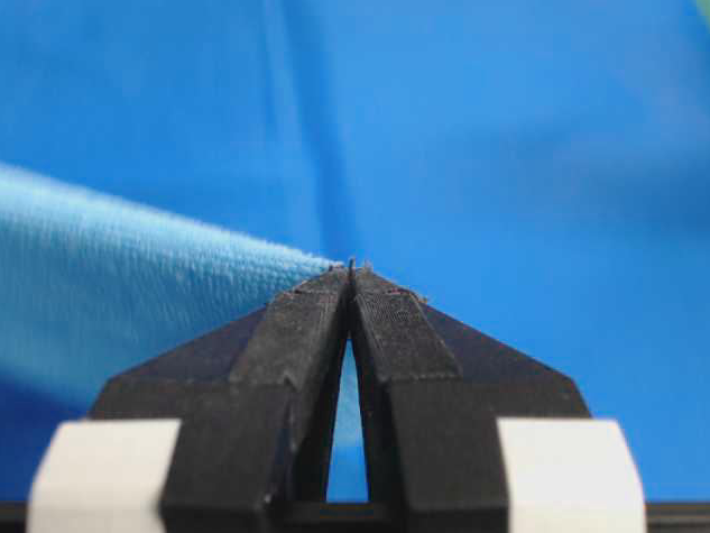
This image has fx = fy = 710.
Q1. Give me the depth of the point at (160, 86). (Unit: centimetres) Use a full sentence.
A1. Measured from the camera, the point at (160, 86) is 36.0 centimetres away.

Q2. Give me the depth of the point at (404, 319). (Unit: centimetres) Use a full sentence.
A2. Measured from the camera, the point at (404, 319) is 10.6 centimetres away.

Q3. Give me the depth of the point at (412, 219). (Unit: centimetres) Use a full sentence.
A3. Measured from the camera, the point at (412, 219) is 33.1 centimetres away.

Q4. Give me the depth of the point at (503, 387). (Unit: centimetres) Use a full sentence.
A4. Measured from the camera, the point at (503, 387) is 7.5 centimetres away.

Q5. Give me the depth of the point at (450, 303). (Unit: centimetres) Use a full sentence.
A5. Measured from the camera, the point at (450, 303) is 31.5 centimetres away.

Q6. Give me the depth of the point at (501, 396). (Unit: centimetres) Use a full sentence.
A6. Measured from the camera, the point at (501, 396) is 7.3 centimetres away.

